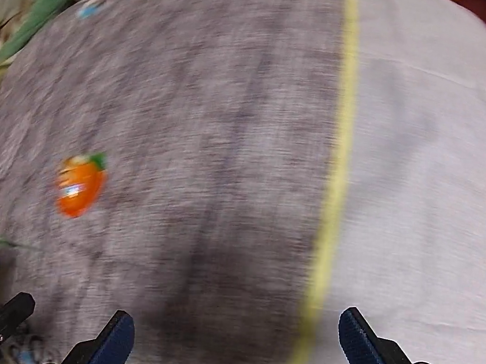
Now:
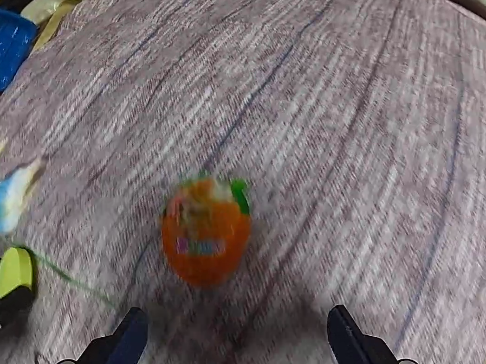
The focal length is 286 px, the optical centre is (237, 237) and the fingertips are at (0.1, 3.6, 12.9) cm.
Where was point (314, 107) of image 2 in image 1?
[148, 92]
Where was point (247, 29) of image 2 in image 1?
[113, 55]
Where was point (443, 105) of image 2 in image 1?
[252, 50]
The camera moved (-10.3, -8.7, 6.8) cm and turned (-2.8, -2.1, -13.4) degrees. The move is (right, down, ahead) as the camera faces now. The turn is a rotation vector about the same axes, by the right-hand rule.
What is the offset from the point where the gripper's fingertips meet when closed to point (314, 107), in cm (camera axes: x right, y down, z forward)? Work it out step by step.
Same point in image 1: (148, 92)
Lens distortion: too large to triangulate
Depth by eye ≈ 19.1 cm
Right of the camera ≈ 5.7 cm
Down from the camera ≈ -9.7 cm
Offset = (right, down, depth) − fingertips = (5.7, -9.7, 19.1) − (0.1, 3.6, 12.9) = (5.6, -13.3, 6.2) cm
Between the fingers? no
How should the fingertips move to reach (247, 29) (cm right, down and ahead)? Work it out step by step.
Same point in image 1: (113, 55)
Lens distortion: too large to triangulate
Depth by eye ≈ 22.6 cm
Right of the camera ≈ 0.9 cm
Down from the camera ≈ -20.4 cm
Offset = (right, down, depth) − fingertips = (0.9, -20.4, 22.6) − (0.1, 3.6, 12.9) = (0.8, -24.0, 9.7) cm
Between the fingers? no
